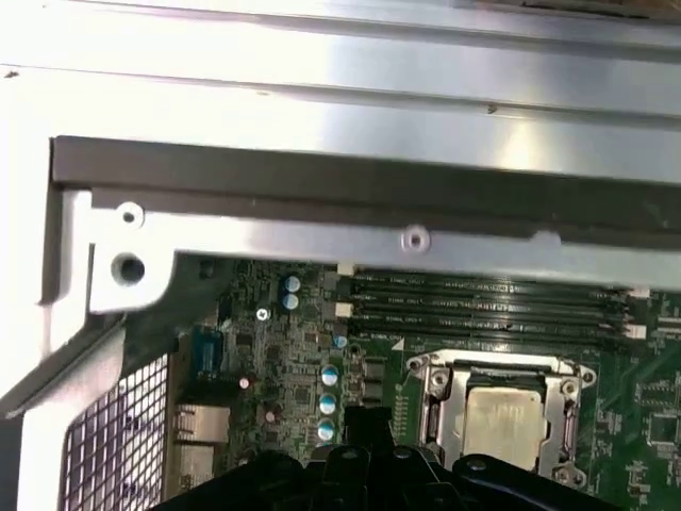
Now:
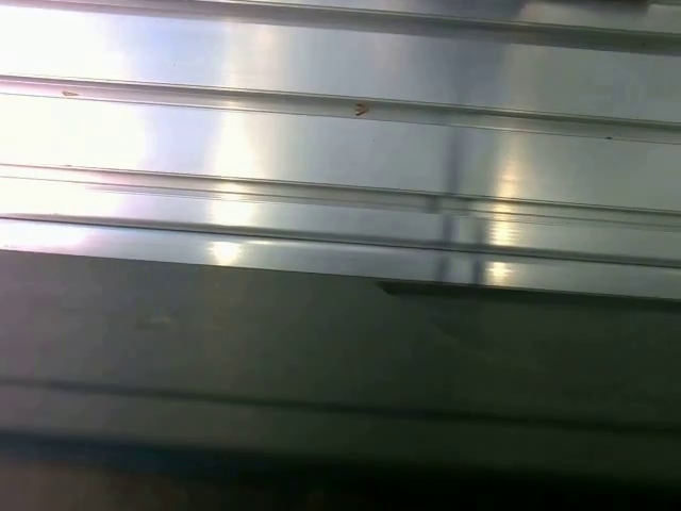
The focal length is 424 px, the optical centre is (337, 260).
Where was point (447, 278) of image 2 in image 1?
hidden
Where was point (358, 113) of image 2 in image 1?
[489, 112]
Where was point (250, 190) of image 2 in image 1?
hidden
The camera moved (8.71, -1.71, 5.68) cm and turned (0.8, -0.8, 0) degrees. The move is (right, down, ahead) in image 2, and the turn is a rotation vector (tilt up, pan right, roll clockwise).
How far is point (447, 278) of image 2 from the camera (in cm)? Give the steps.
Match in image 1: hidden, so can't triangulate
Estimated depth ~ 21.4 cm
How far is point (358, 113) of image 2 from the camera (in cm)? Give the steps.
Match in image 1: (489, 112)
Lens distortion: small
Without the rotation = (489, 112) rotated by (-0.8, 0.8, 0) degrees = (495, 118)
Disparity in x = 495 - 358 = 137 px
Pixels from centre = 495 - 337 = 158 px
Depth = (focal length * move right - pixels from centre * move ahead) / disparity = (424 * 8.71 - 158 * 5.68) / 137 = (3693.04 - 897.44) / 137 = 2795.6 / 137 = 20.4 cm
